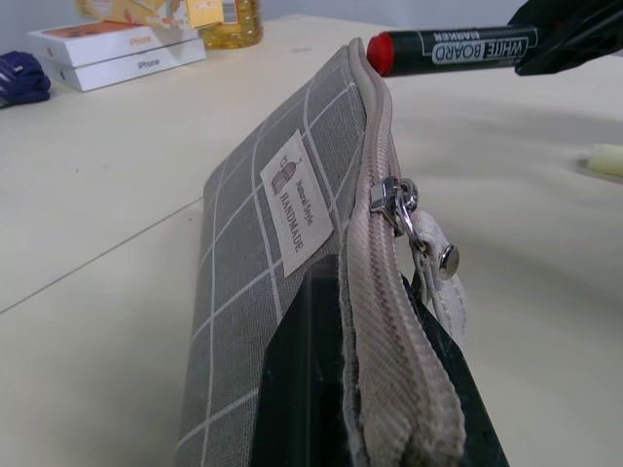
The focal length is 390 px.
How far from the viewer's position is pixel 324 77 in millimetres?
167

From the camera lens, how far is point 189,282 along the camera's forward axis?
0.213 metres

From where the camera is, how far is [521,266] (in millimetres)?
211

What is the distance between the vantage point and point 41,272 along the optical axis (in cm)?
22.1

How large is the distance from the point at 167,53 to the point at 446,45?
1.577 ft

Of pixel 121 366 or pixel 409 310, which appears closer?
pixel 409 310

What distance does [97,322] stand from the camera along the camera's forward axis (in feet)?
0.629

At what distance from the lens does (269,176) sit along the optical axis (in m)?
0.165

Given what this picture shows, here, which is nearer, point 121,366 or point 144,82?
point 121,366

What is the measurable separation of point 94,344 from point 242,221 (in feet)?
0.307

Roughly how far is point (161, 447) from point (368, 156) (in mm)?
125

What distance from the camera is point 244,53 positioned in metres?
0.596

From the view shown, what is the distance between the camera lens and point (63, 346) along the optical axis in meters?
0.180

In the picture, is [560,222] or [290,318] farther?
[560,222]

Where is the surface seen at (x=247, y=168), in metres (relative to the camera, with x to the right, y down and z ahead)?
(-0.031, -0.033, 0.191)

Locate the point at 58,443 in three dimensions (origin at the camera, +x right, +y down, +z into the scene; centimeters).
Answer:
(-9.5, 7.8, 14.4)

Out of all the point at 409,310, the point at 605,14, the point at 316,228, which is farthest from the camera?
the point at 605,14

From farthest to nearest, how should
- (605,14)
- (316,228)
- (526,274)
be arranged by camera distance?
(526,274) > (605,14) > (316,228)

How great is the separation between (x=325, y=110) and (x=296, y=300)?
9.6 centimetres

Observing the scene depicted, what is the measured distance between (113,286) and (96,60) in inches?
15.41

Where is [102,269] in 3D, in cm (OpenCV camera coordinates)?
(-12.0, 2.0, 22.2)

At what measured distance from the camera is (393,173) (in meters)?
0.095
